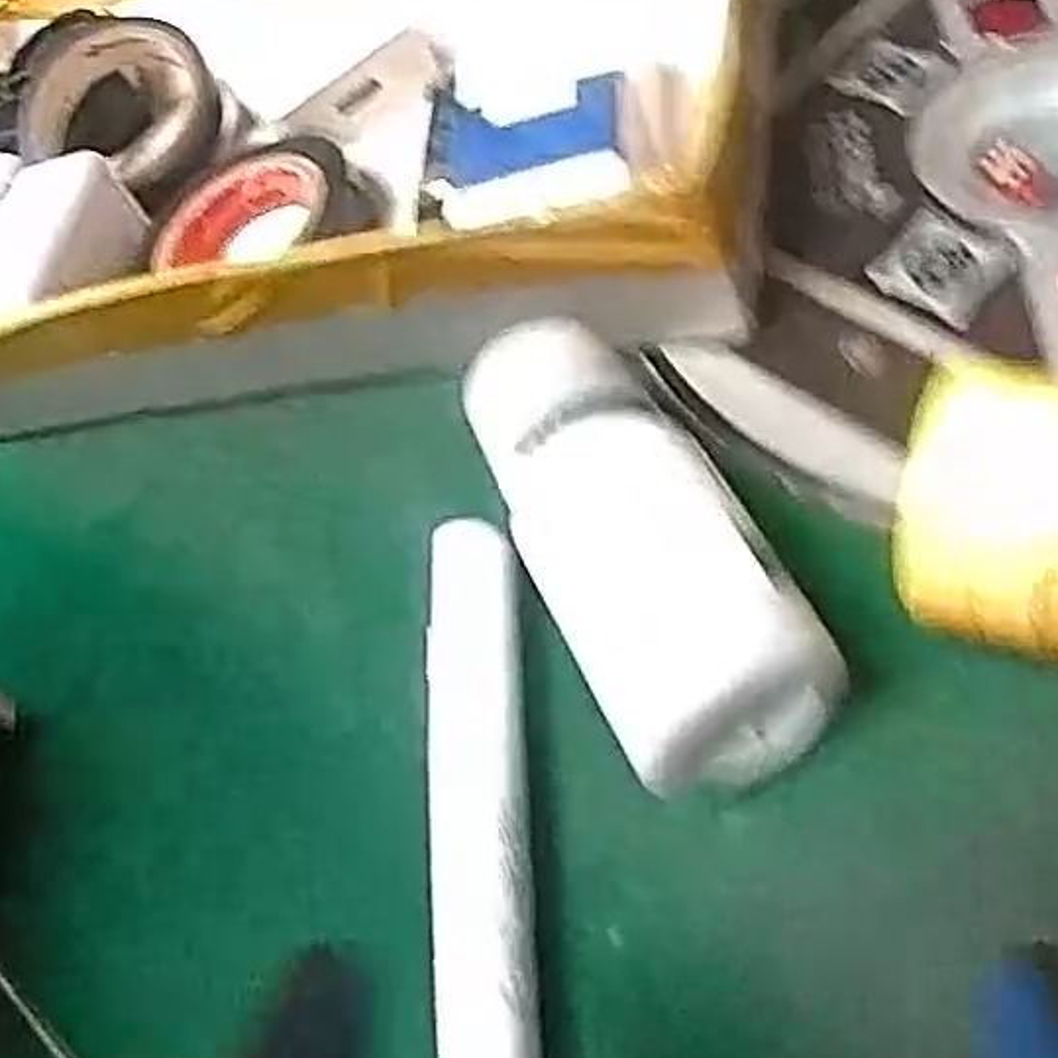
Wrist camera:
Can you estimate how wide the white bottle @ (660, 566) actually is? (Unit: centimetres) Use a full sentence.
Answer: Width-wise, the white bottle @ (660, 566) comes in at 3.3 centimetres.
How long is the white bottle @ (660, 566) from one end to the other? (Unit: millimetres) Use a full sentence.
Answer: At its longest, the white bottle @ (660, 566) measures roughly 86 millimetres.
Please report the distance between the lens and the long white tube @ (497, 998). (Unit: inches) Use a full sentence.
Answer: From the lens, the long white tube @ (497, 998) is about 6.7 inches away.
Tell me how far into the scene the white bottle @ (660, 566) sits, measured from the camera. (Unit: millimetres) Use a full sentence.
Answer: From the viewpoint of this photo, the white bottle @ (660, 566) is 170 millimetres away.
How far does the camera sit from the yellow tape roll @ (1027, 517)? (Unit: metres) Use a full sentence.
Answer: The distance between the lens and the yellow tape roll @ (1027, 517) is 0.157 metres.
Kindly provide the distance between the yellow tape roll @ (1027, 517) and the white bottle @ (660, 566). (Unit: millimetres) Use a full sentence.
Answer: The Euclidean distance from the yellow tape roll @ (1027, 517) to the white bottle @ (660, 566) measures 51 millimetres.
